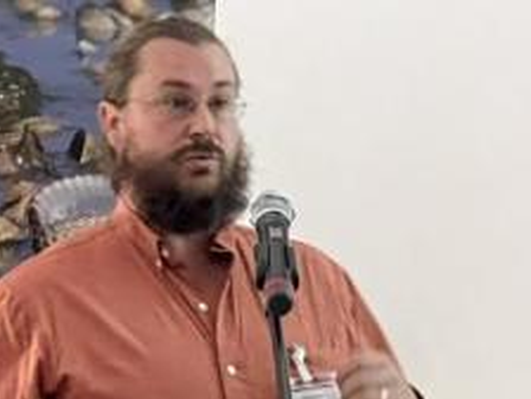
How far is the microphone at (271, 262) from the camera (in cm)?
389.8
